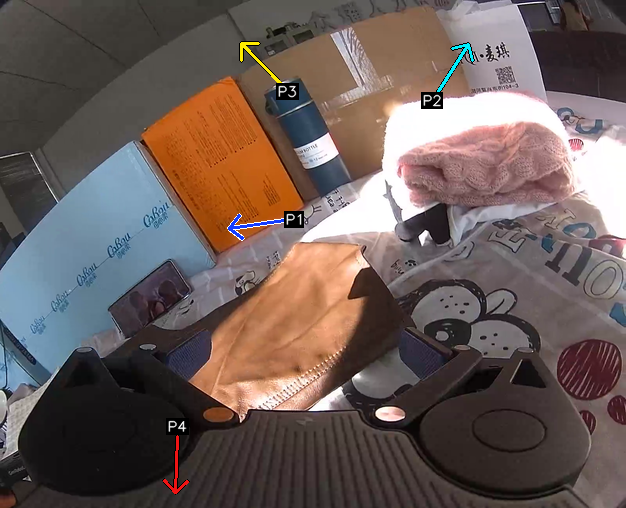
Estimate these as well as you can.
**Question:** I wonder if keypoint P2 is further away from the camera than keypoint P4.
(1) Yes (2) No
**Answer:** (1) Yes

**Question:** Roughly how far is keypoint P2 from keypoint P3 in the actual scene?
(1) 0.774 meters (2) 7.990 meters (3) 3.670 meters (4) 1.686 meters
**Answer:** (3) 3.670 meters

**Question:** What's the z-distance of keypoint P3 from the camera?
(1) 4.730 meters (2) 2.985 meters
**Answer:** (2) 2.985 meters

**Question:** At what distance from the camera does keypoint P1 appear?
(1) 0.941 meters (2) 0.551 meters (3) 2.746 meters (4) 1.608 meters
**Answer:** (2) 0.551 meters

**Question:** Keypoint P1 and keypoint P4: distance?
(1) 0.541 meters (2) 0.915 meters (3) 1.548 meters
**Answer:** (1) 0.541 meters

